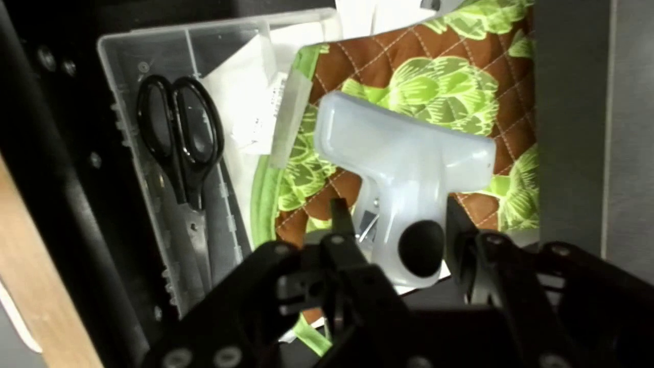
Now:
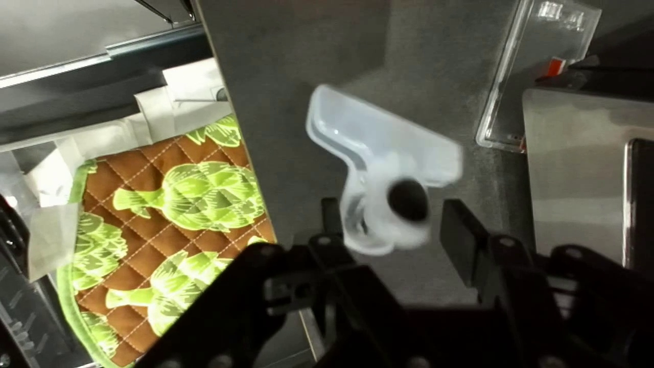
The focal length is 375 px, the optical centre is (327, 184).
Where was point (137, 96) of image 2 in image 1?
out of view
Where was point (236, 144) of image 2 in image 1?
[481, 36]
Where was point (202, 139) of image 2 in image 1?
[443, 27]
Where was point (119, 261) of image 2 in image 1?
[326, 181]
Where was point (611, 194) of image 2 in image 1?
out of view
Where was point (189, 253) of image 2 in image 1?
hidden
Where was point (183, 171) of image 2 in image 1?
[416, 67]
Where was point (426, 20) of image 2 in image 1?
out of view
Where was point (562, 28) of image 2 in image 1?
out of view
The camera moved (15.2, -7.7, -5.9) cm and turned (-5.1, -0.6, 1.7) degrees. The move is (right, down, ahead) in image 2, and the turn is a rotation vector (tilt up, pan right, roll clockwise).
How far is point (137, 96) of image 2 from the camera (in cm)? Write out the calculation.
Match in image 1: out of view, so can't triangulate
Estimated depth ≈ 28.9 cm
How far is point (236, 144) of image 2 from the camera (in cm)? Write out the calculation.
Match in image 1: (481, 36)
Lens distortion: small
Corrected for the turn = (481, 36) rotated by (5.1, 0.6, -1.7) degrees = (487, -10)
Parallax in x = 487 - 236 = 251 px
Pixels from centre = 487 - 327 = 160 px
Depth = (focal length * move right - pixels from centre * move ahead) / parallax = (375 * 15.2 - 160 * (-5.9)) / 251 = (5700 - (-944)) / 251 = 6644 / 251 = 26.5 cm
